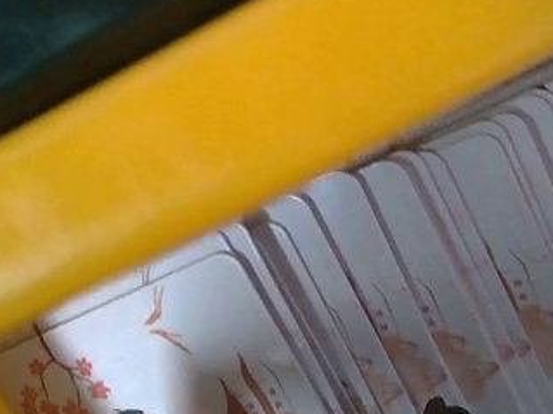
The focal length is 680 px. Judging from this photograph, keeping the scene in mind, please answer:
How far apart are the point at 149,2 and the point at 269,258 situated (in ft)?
0.208

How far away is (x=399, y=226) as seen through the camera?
0.094 m

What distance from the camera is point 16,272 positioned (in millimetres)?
37

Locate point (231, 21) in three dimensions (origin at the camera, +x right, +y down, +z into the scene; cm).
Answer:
(-0.2, -1.0, 3.5)

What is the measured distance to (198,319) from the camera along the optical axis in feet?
0.325

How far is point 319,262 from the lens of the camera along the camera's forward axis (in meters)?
0.096

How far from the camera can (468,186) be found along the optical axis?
0.304 ft

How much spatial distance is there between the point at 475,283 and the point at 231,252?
1.37 inches

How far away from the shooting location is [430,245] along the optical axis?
9.4cm

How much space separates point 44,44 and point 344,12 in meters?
0.016

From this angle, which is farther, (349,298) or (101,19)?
(349,298)

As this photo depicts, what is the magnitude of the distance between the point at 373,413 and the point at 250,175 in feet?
0.238

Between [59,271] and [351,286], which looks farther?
[351,286]

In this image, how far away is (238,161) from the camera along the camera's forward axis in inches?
1.40

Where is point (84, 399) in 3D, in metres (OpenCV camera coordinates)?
(-0.030, 0.030, 0.107)

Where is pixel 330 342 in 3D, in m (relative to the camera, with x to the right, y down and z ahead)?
(0.008, 0.020, 0.098)

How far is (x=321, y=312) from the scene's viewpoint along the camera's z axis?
0.318 ft

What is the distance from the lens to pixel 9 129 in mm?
37

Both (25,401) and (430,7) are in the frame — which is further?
(25,401)

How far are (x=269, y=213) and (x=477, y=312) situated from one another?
0.033 metres
